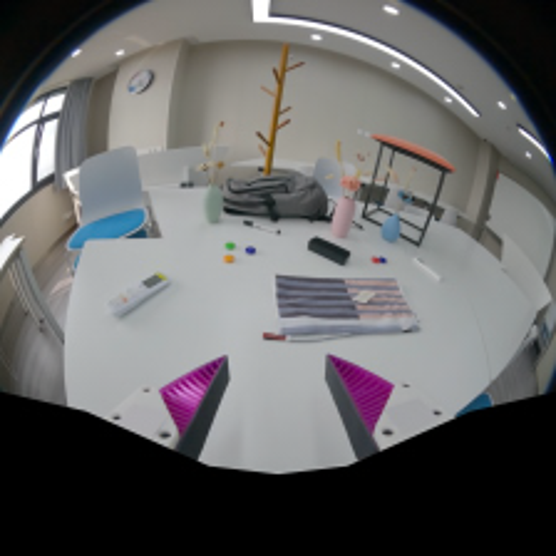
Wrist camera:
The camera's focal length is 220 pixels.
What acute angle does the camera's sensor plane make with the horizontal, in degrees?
53
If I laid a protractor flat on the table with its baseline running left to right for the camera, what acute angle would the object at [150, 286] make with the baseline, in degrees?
61
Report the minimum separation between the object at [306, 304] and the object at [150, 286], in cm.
25.4
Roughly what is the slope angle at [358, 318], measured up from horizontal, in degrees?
2
